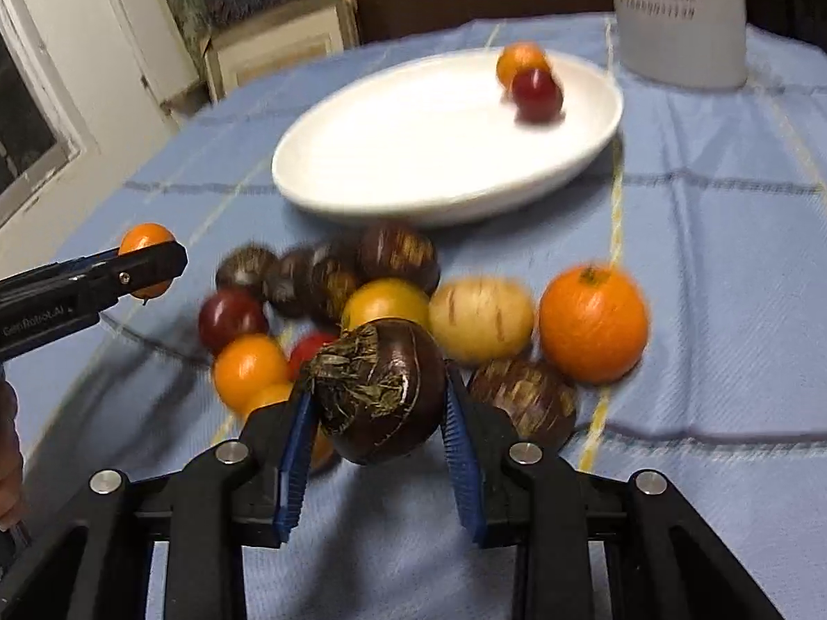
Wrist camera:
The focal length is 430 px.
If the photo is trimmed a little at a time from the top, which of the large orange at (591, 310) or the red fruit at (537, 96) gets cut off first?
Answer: the red fruit
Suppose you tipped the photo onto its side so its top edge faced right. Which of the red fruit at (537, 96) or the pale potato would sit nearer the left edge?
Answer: the pale potato
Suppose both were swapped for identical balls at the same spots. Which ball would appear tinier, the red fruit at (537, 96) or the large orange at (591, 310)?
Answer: the red fruit
